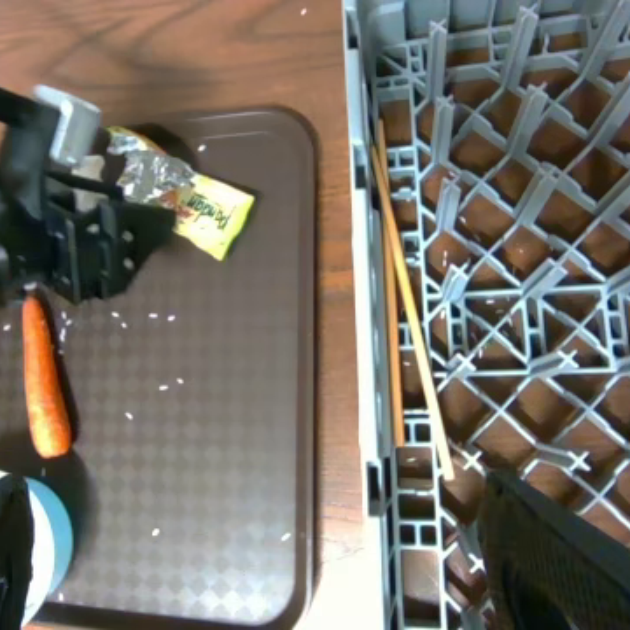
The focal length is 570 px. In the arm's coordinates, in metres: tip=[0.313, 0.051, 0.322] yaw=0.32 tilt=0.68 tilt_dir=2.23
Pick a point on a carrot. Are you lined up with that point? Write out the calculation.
Carrot: at (51, 436)
Spot straight below the gripper: (367, 459)
Offset right in the picture: about -0.250 m
Offset up in the picture: about 0.009 m
Picture right, in the arm's axes = (cos(yaw), sin(yaw)) = (cos(0.32), sin(0.32)) = (0.949, 0.315)
Picture up, in the arm's axes = (-sin(yaw), cos(yaw)) = (-0.315, 0.949)
Move = offset right * picture right + offset up * picture up = -0.250 * (0.949, 0.315) + 0.009 * (-0.315, 0.949) = (-0.240, -0.070) m
New position = tip + move = (0.313, 0.051) + (-0.240, -0.070) = (0.073, -0.019) m
Length of the move = sqrt((-0.240)^2 + (-0.070)^2) = 0.250 m
Lined up (within 0.02 m)? 0.250 >= 0.02, so no
